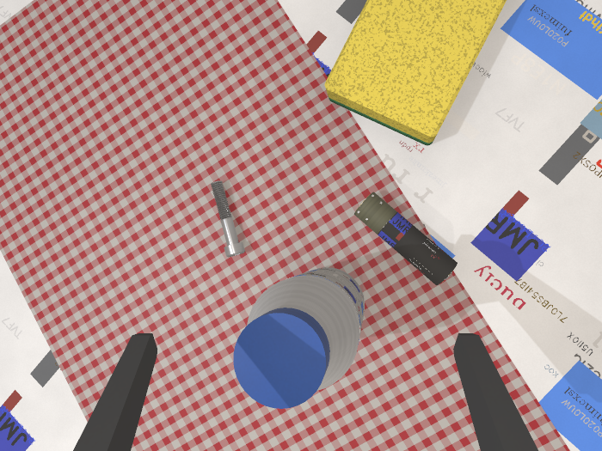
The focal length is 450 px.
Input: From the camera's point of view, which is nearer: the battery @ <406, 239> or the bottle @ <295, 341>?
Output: The bottle is in front.
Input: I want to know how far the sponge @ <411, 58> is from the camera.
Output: The sponge @ <411, 58> sits about 26.1 centimetres away.
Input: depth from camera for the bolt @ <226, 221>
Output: Approximately 29.0 centimetres.
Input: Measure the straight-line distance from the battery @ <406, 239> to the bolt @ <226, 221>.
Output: 11.3 centimetres or so.
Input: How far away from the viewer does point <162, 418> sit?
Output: Close to 30.1 centimetres.
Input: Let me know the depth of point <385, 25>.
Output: About 26.4 centimetres.
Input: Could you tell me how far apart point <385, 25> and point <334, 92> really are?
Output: Best guess: 4.8 centimetres.
